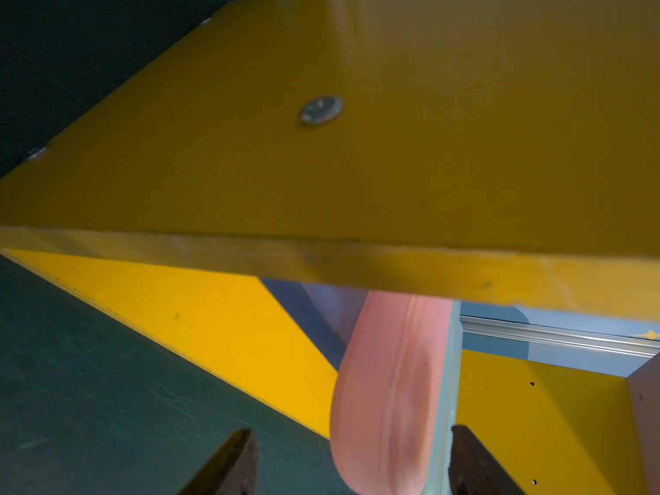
What's the sideways correction so the jaws line up with the counter pink case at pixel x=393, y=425 in mm?
=> 10 millimeters right, approximately.
